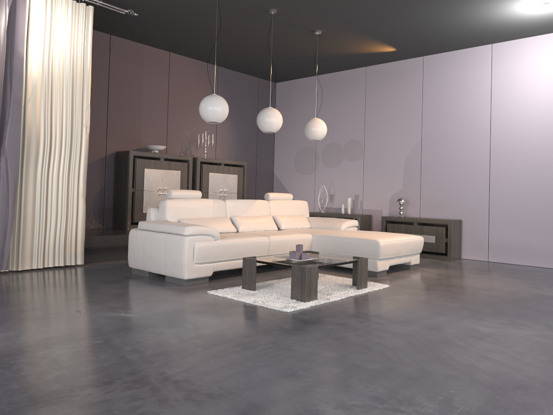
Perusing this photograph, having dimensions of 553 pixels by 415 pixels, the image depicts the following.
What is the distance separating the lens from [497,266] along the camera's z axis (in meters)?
6.08

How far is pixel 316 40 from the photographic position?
6689mm

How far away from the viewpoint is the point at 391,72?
7631 mm

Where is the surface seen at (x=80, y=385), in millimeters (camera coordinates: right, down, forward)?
(-832, 852, 2028)

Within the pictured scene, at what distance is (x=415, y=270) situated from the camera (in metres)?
5.55

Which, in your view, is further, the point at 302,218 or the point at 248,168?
the point at 248,168

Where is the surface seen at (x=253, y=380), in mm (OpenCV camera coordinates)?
(-105, 876, 2136)

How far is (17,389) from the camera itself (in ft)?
6.45

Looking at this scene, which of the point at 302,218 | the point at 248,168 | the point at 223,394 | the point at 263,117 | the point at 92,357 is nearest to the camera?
the point at 223,394

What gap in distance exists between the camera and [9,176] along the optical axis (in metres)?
4.51

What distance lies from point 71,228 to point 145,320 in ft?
8.10

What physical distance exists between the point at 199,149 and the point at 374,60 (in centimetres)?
316

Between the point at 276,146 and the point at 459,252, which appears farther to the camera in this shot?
the point at 276,146

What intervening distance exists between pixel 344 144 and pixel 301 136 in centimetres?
97

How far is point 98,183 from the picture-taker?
21.5 ft

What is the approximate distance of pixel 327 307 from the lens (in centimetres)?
358

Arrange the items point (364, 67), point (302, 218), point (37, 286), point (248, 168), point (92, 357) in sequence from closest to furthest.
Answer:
1. point (92, 357)
2. point (37, 286)
3. point (302, 218)
4. point (364, 67)
5. point (248, 168)

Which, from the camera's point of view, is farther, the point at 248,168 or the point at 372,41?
the point at 248,168

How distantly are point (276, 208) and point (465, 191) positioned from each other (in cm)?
278

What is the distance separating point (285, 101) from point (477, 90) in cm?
356

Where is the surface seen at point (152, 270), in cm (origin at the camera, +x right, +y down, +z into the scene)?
(-118, 82, 452)

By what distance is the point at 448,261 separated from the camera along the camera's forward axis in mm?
6416

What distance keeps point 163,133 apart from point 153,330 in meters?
4.90
